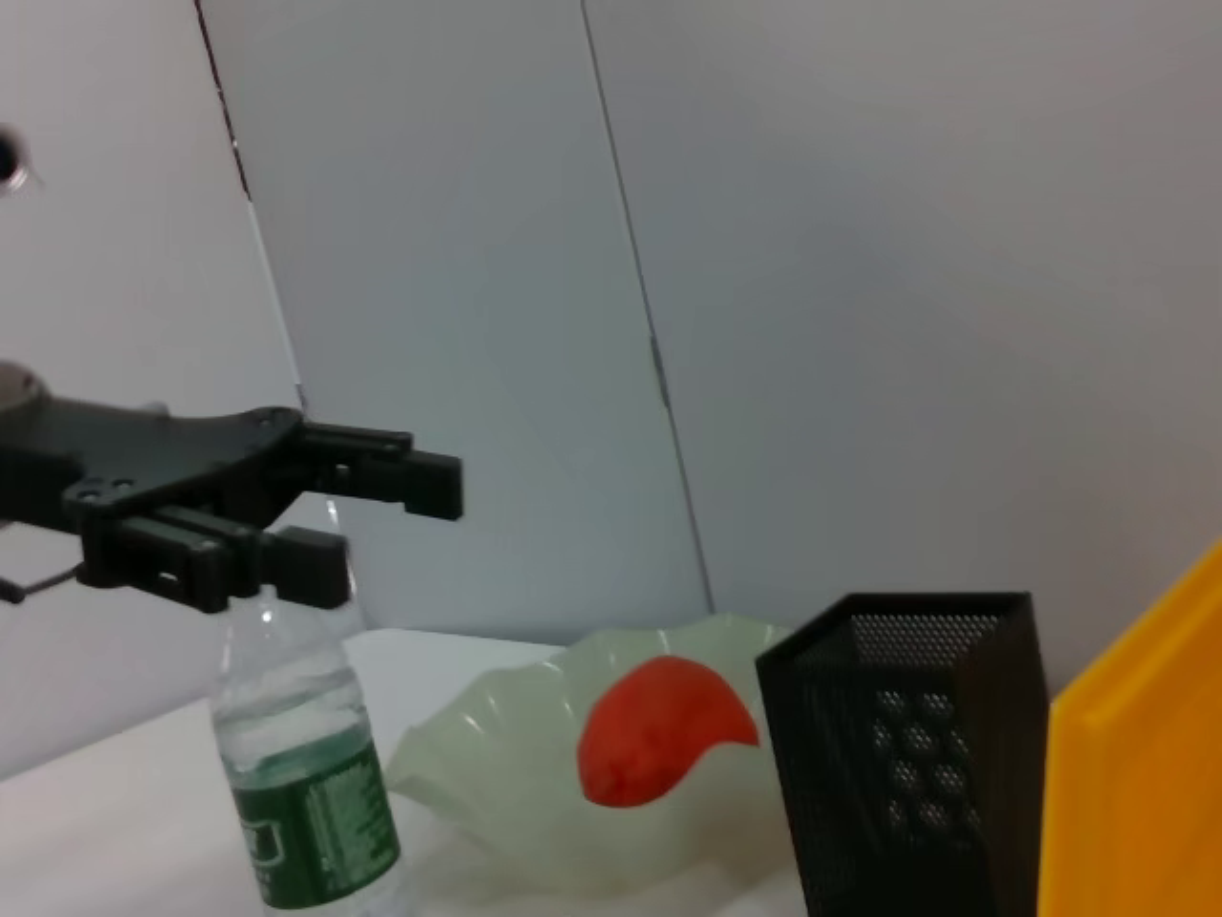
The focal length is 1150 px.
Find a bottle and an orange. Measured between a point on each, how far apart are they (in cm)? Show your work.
Bottle: pixel (304, 784), depth ~ 46.1 cm
Orange: pixel (661, 726), depth ~ 50.2 cm
Gap in the image plane ~ 14.3 cm
Depth gap = 50.2 - 46.1 = 4.1 cm
Distance = sqrt(gap in the image plane**2 + depth gap**2) = sqrt(14.3**2 + 4.1**2) = 14.9 cm
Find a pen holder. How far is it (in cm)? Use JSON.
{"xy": [917, 746], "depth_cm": 36.5}
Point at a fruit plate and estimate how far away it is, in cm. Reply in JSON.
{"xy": [495, 765], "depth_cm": 59.0}
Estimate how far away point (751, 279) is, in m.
0.67
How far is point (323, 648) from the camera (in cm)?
48.3
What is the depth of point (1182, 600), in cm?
34.5
